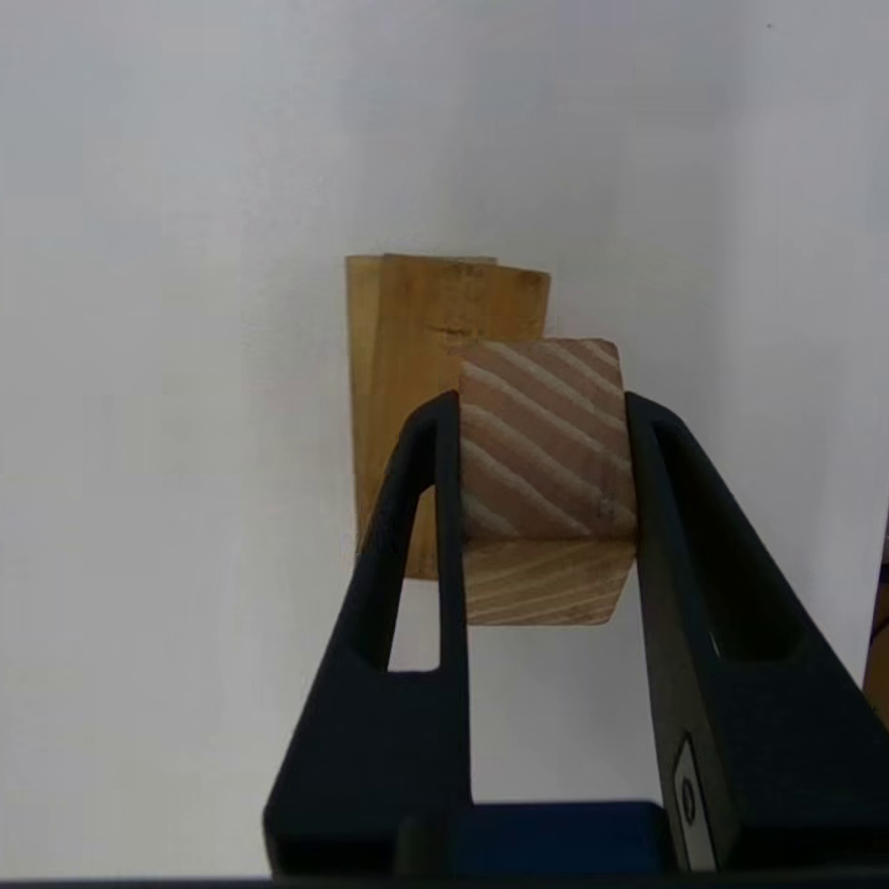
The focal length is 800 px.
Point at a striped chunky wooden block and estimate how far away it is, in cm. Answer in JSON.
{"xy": [543, 475], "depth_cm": 11.2}
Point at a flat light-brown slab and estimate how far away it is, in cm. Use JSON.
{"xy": [411, 369], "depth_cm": 14.8}
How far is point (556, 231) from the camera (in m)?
0.176
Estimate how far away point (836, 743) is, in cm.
7.0
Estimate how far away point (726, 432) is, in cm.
19.3
